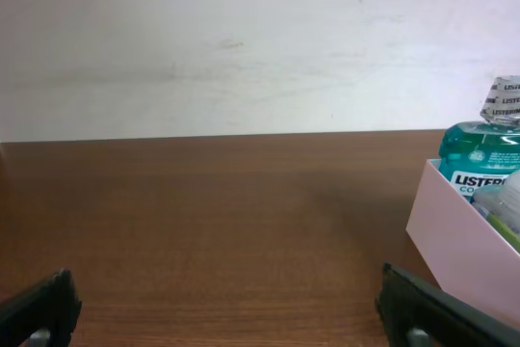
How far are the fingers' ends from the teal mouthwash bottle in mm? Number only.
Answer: 283
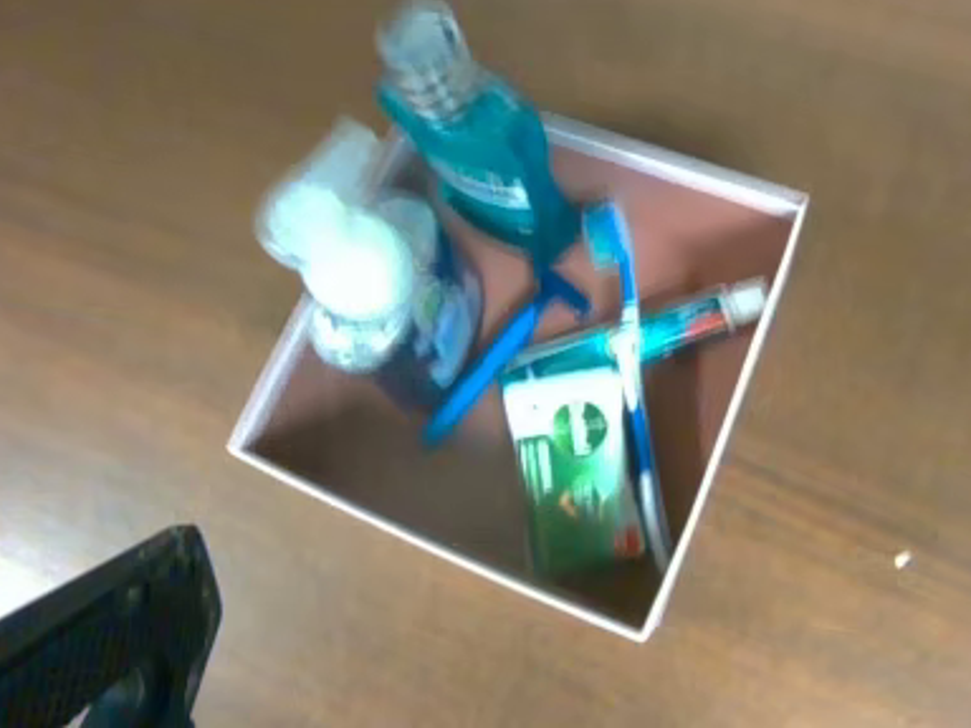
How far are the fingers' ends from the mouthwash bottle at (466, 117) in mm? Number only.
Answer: 261
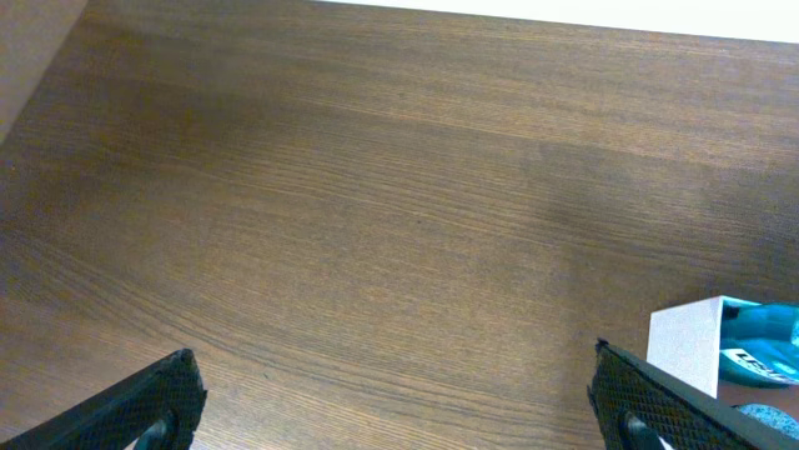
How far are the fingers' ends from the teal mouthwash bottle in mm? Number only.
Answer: 247
